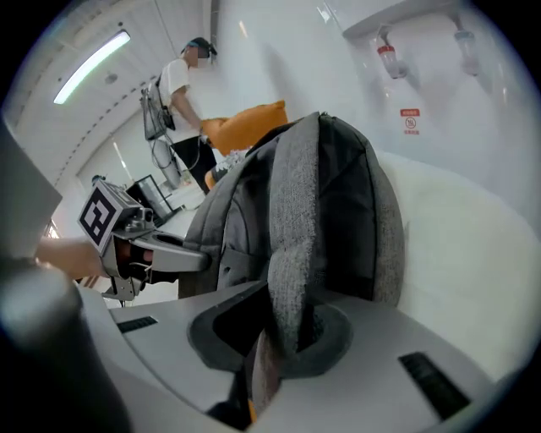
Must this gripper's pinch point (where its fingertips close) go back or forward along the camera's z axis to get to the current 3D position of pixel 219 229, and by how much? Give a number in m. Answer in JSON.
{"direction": "forward", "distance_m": 0.046}

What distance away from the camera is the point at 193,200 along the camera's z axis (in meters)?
1.99

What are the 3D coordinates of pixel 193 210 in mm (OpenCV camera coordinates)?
(-1436, -141, 2053)

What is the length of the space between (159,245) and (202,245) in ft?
0.18

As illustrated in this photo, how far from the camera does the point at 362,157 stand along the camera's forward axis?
0.12 metres

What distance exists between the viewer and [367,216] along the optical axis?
0.373ft

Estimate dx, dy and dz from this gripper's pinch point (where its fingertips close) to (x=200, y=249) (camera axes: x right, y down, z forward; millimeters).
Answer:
(-92, -11, 49)

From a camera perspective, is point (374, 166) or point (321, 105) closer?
point (374, 166)

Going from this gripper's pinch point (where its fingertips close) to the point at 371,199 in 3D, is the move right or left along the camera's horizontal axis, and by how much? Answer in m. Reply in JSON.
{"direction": "right", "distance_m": 0.108}

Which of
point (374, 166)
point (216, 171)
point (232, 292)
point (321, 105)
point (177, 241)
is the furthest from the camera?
point (321, 105)

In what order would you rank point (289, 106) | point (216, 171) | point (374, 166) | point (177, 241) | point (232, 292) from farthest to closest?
1. point (289, 106)
2. point (216, 171)
3. point (177, 241)
4. point (374, 166)
5. point (232, 292)

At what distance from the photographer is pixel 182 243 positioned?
17.4 centimetres

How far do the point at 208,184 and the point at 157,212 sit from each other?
255.1 centimetres

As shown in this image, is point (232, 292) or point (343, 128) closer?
point (232, 292)

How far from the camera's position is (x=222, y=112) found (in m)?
1.82

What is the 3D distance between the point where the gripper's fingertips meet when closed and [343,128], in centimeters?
18.3

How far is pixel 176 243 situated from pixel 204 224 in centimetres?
7.0

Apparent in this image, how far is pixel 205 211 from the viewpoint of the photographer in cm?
16.2

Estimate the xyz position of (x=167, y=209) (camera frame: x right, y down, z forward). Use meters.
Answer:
(-2.287, -0.188, 2.265)

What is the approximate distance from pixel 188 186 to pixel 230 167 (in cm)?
209.0

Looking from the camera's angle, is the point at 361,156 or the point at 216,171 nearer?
the point at 361,156

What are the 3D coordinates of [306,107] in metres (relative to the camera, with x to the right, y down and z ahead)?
(0.191, -0.663, 0.615)

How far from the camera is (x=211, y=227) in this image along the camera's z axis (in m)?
0.15

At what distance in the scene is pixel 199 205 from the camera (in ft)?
6.81

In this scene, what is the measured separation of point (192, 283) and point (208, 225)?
0.290 ft

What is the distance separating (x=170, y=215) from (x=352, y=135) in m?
3.21

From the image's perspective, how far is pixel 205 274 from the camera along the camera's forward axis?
151 millimetres
